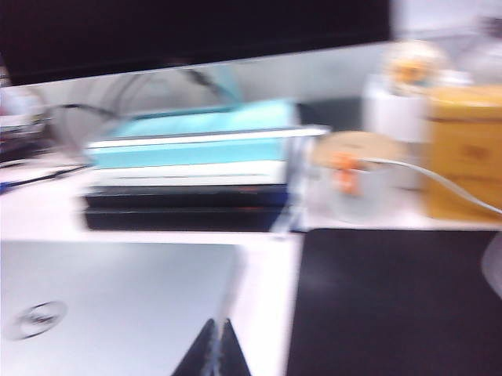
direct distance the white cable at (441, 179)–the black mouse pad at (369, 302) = 16.5 cm
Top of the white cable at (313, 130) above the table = 10.0 cm
